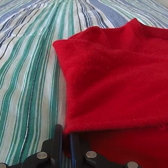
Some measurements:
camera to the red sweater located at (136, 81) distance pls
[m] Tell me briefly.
About 0.132 m from the camera.
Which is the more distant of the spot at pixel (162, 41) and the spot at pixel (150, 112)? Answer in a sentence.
The spot at pixel (162, 41) is further.
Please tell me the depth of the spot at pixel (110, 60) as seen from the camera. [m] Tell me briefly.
Approximately 0.148 m.
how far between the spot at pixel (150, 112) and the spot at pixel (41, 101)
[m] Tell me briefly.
Approximately 0.099 m.
